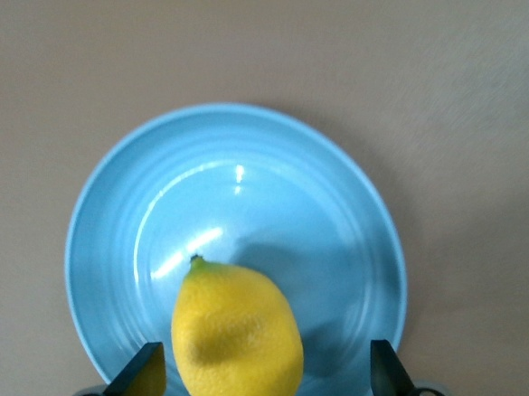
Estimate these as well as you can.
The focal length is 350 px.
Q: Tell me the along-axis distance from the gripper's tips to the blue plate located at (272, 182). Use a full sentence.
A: The blue plate lies ahead of the gripper tips, along the gripper axis, by 4.1 cm.
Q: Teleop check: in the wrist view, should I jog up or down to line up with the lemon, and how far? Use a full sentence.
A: In the wrist camera image, the vertical offset of the lemon from the gripper's pointing line is 0.5 cm up.
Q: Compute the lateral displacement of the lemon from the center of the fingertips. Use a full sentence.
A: The side offset from the fingertips to the lemon works out to 1.4 cm to the left.
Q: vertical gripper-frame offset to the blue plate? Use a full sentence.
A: The up/down move of the end effector in its own frame that lines it up with the blue plate is 7.6 cm up.
